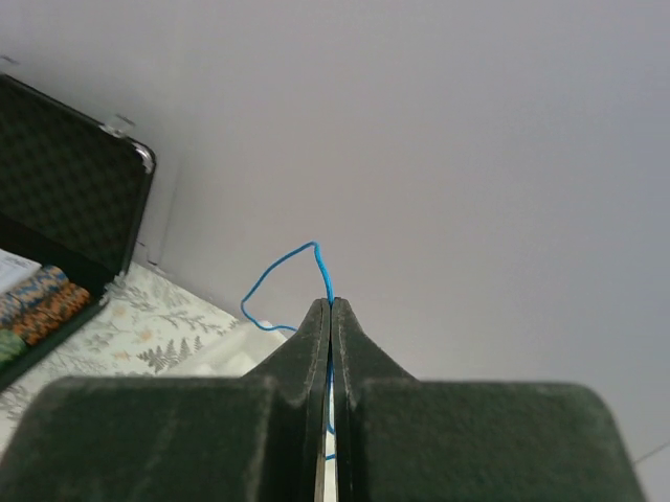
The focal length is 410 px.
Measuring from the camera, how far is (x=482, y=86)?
1.386 feet

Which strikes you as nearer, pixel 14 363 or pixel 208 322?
pixel 14 363

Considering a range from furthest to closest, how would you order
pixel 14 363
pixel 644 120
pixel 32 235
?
pixel 32 235
pixel 14 363
pixel 644 120

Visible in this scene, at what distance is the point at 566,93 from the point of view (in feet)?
1.322

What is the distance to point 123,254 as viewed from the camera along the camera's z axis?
575mm

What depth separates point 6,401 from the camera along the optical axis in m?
0.462

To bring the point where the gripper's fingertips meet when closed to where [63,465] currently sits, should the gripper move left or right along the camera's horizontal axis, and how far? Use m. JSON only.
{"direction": "left", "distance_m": 0.019}

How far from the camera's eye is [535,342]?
0.555 meters

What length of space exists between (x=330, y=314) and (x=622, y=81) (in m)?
0.419

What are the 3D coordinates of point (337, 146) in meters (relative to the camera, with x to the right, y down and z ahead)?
(0.003, -0.133, 0.502)

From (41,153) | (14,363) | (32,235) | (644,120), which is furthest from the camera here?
(32,235)

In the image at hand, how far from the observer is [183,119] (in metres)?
0.542

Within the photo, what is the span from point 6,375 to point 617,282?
71.0cm

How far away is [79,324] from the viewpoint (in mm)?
544

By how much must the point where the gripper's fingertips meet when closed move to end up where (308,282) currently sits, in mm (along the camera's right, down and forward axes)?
(-39, 22, 469)

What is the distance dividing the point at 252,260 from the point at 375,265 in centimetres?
19.1

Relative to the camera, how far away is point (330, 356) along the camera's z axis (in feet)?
0.308

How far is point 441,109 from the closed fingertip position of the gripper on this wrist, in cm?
36.5

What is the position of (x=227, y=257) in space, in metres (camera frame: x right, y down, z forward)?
(-0.167, 0.003, 0.639)

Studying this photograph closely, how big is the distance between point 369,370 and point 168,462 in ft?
0.184

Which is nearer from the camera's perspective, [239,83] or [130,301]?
[239,83]

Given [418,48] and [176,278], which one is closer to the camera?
[418,48]

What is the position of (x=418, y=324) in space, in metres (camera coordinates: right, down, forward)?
(0.120, 0.101, 0.599)

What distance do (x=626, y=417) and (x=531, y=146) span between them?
42.0 centimetres

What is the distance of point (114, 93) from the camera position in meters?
0.548

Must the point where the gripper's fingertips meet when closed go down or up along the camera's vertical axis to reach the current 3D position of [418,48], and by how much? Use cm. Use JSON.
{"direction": "up", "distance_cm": 23.4}

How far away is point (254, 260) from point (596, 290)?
0.460 meters
